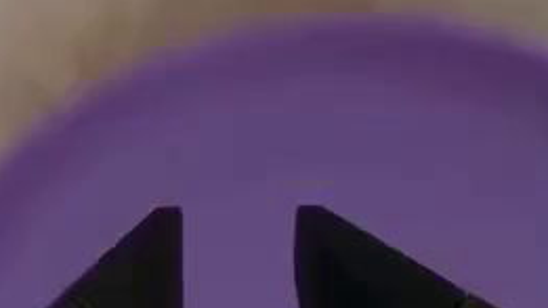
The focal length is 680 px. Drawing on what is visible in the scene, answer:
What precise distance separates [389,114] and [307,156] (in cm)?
2.0

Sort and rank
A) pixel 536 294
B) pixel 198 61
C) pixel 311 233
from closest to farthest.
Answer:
1. pixel 311 233
2. pixel 198 61
3. pixel 536 294

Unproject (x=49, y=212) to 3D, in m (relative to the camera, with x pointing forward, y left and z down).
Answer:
(0.154, 0.053, 0.014)

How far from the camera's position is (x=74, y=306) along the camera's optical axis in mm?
69

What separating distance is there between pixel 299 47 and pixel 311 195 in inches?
1.41

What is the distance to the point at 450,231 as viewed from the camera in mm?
168

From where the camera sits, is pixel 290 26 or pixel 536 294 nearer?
pixel 290 26

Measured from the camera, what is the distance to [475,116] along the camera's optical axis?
0.160m

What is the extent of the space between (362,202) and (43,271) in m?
0.078

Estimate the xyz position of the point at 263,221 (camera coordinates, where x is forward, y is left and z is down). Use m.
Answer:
(0.164, 0.003, 0.016)

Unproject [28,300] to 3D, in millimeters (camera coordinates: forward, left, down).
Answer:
(160, 60, 36)

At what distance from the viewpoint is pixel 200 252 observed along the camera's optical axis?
0.164 meters

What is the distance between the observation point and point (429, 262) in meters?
0.170

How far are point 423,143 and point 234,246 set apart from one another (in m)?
0.050

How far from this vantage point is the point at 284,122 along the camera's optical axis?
0.156 meters

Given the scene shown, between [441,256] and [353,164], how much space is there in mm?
32

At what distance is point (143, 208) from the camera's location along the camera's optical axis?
159 millimetres

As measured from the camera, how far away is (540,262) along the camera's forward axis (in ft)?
0.557

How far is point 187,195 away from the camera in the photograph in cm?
16.0

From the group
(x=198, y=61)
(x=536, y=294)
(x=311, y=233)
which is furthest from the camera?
(x=536, y=294)

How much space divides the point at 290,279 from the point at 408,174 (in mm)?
38

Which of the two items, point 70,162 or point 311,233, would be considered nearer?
point 311,233
